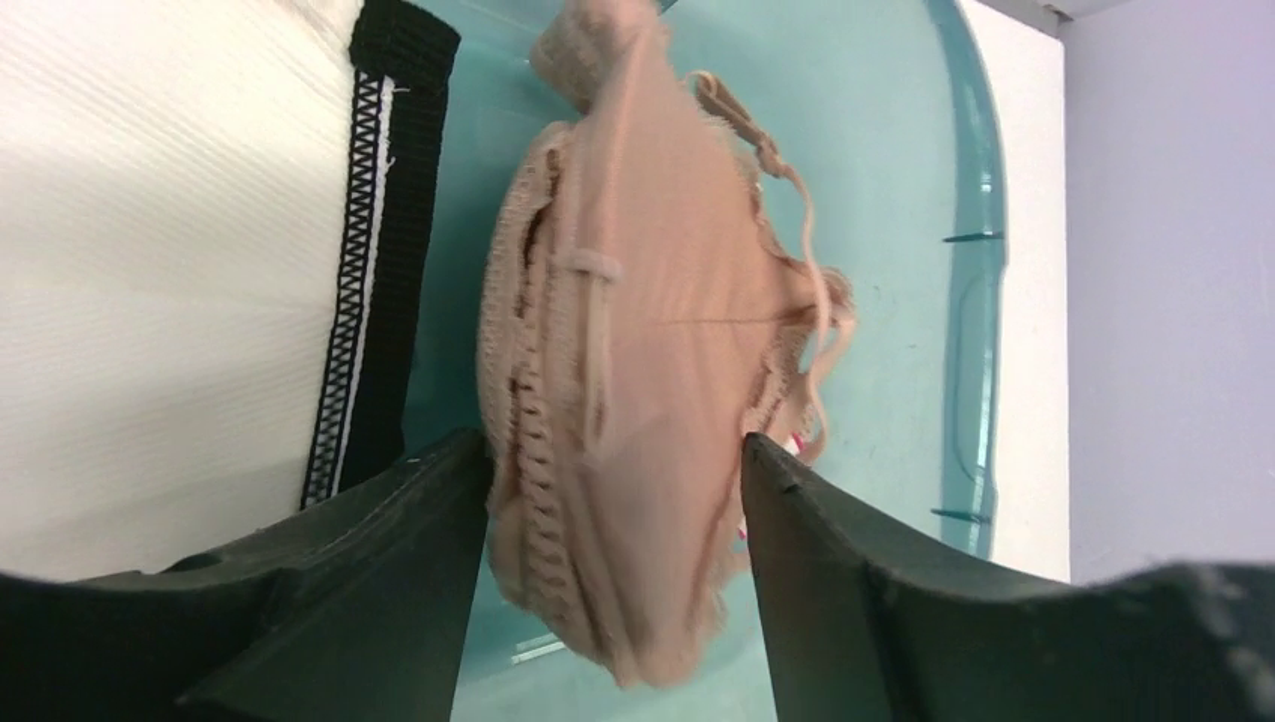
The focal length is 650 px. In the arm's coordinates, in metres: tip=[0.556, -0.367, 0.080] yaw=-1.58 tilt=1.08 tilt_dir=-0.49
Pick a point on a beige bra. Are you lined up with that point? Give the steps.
Beige bra: at (653, 307)
Going straight down, the gripper lands at: (611, 442)
Error right in the image: about -0.008 m, ignoring height (the point only appears right of the landing spot because of the viewpoint)
Error up in the image: about 0.028 m
Image right, in the arm's axes = (cos(yaw), sin(yaw)) = (cos(-1.58), sin(-1.58)) = (-0.009, -1.000)
Image up, in the arm's axes = (-sin(yaw), cos(yaw)) = (1.000, -0.009)
Move = error right * image right + error up * image up = -0.008 * (-0.009, -1.000) + 0.028 * (1.000, -0.009) = (0.028, 0.008) m
Target = tip + move = (0.556, -0.367) + (0.028, 0.008) = (0.584, -0.359) m
Length of the move = sqrt(0.028^2 + 0.008^2) = 0.029 m
Lined up (within 0.02 m)? 0.029 >= 0.02, so no
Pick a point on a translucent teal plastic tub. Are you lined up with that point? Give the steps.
Translucent teal plastic tub: at (856, 78)
Going straight down, the gripper lands at: (611, 442)
Error right in the image: about 0.192 m
Error up in the image: about 0.160 m
Image right, in the arm's axes = (cos(yaw), sin(yaw)) = (cos(-1.58), sin(-1.58)) = (-0.009, -1.000)
Image up, in the arm's axes = (-sin(yaw), cos(yaw)) = (1.000, -0.009)
Move = error right * image right + error up * image up = 0.192 * (-0.009, -1.000) + 0.160 * (1.000, -0.009) = (0.158, -0.193) m
Target = tip + move = (0.556, -0.367) + (0.158, -0.193) = (0.714, -0.560) m
Length of the move = sqrt(0.158^2 + (-0.193)^2) = 0.249 m
Lined up (within 0.02 m)? 0.249 >= 0.02, so no
